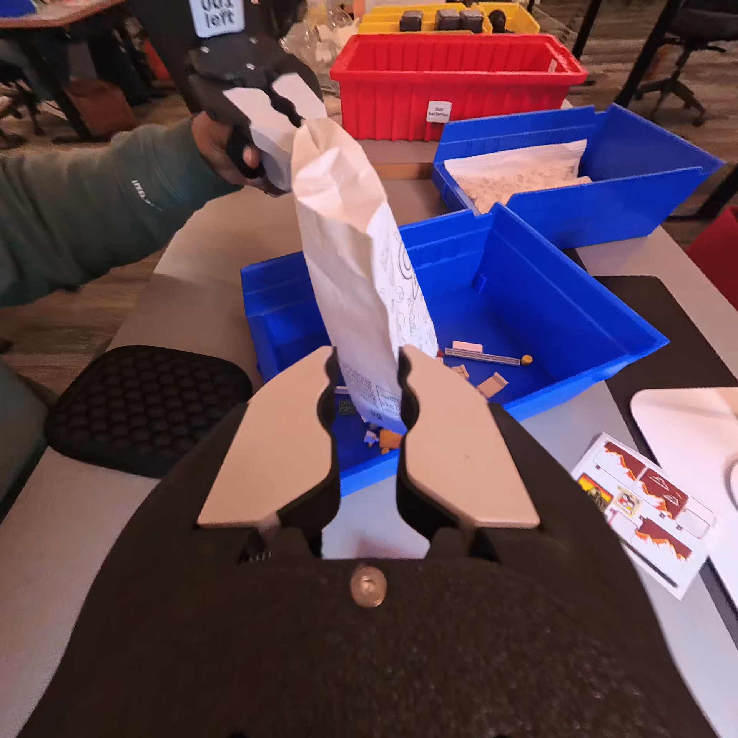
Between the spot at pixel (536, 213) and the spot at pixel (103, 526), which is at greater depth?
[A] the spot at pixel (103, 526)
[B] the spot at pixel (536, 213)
B
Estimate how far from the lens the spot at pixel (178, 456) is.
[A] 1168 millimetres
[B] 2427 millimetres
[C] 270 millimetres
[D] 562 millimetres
C
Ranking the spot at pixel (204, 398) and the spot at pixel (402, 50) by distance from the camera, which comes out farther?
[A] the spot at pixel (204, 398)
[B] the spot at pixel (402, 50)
B
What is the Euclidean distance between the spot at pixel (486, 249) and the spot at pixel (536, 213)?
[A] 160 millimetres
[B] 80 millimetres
B
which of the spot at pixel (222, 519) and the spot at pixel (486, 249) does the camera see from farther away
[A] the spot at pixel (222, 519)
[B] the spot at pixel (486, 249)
B
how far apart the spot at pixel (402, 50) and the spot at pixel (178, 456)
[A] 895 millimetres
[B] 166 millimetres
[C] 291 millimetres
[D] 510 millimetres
A
